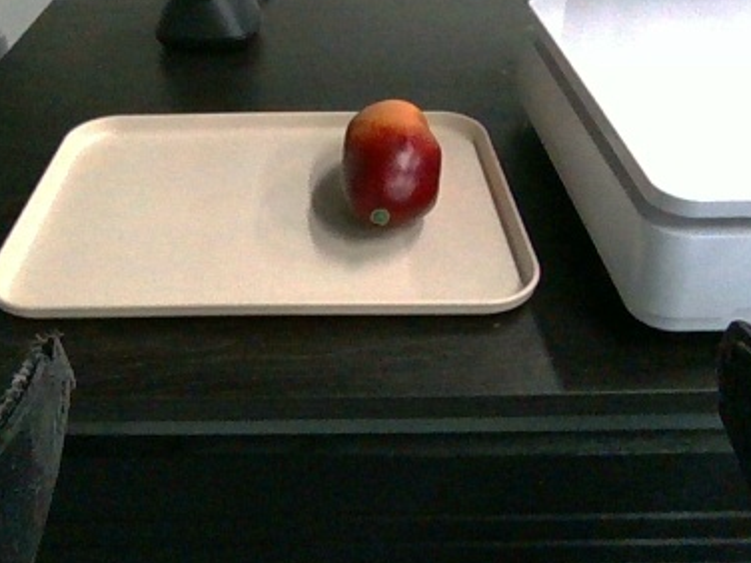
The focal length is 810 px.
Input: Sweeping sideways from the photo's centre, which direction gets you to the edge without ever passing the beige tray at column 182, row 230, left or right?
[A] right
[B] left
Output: A
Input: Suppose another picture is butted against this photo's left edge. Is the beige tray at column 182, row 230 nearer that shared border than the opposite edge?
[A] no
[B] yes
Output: B
